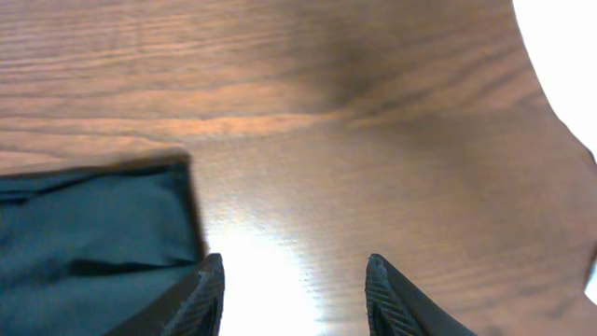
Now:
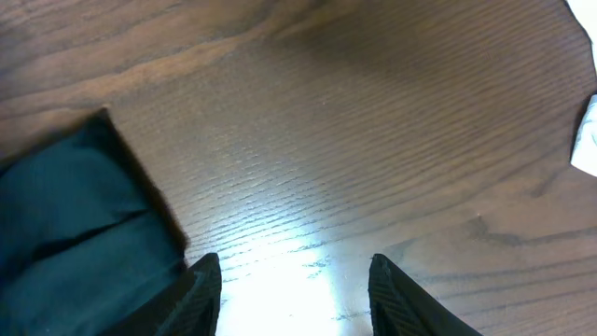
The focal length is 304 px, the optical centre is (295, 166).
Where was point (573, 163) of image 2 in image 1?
[586, 292]
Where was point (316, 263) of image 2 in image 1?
out of view
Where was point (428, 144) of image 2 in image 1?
[460, 246]
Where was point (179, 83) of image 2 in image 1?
[253, 141]
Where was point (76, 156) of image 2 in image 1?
[140, 183]
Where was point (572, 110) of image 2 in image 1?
[589, 246]
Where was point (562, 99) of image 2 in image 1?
[582, 234]
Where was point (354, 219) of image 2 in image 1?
hidden
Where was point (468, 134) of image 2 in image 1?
[497, 246]
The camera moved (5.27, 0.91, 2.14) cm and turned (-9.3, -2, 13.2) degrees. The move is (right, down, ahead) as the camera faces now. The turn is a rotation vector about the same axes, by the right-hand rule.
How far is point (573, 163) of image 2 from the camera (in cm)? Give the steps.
Same point in image 1: (586, 292)
Lens distortion: small
Without the rotation = (586, 292) rotated by (9.3, 2, -13.2) degrees = (612, 172)
Disparity in x = 612 - 573 = 39 px
Pixels from centre = 612 - 295 = 317 px
Depth = (focal length · move right - pixels from centre · move ahead) / disparity = (304 · 5.27 - 317 · 2.14) / 39 = (1602.08 - 678.38) / 39 = 923.7 / 39 = 23.7 cm
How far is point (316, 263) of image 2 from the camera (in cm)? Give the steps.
Same point in image 1: out of view, so can't triangulate
Depth by eye ≈ 24.7 cm
